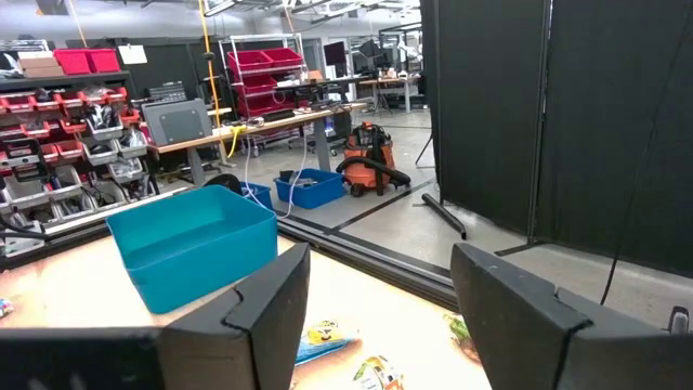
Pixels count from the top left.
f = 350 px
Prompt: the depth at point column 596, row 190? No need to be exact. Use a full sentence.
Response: Measured from the camera, point column 596, row 190 is 65in away.

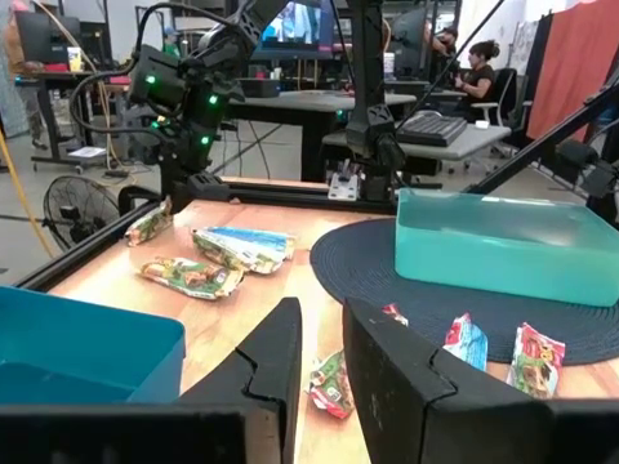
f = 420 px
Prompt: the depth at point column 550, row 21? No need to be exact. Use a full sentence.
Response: Measured from the camera, point column 550, row 21 is 127in away.

